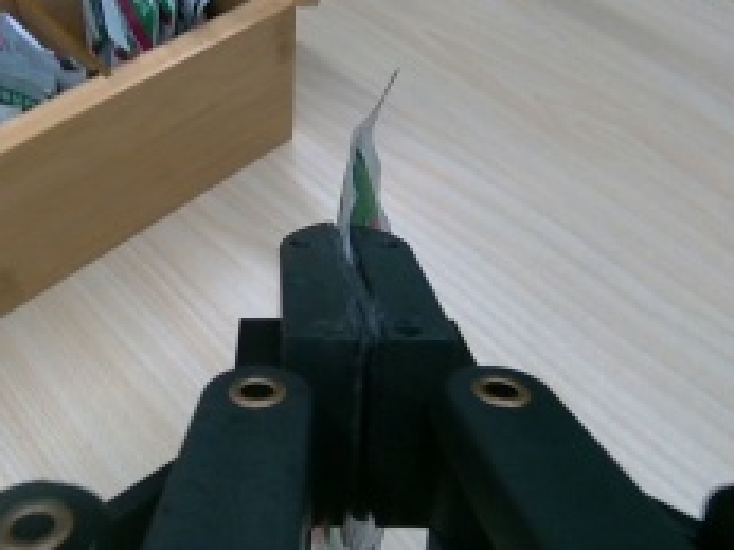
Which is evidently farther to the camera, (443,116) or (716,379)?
(443,116)

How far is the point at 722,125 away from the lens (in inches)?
14.26

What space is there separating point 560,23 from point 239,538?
1.328 feet

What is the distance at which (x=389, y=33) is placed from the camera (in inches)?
15.11

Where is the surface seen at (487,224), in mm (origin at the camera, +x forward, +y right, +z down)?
(308, 51, -22)

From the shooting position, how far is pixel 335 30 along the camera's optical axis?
38.1 centimetres

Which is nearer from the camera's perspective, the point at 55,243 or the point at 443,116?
the point at 55,243

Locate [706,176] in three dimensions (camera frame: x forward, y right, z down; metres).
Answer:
(0.339, 0.156, -0.046)

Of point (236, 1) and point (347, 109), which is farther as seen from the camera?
point (347, 109)

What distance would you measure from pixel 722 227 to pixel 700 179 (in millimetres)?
29

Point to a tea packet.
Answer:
[363, 173]

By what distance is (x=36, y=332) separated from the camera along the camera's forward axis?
252 millimetres

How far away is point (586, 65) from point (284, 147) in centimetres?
17.5

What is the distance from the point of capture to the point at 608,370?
0.272 meters

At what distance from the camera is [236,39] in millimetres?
254

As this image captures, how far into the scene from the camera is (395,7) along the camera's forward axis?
39.8 centimetres

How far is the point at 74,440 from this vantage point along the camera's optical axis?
0.230 meters

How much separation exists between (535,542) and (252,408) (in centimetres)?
2.8
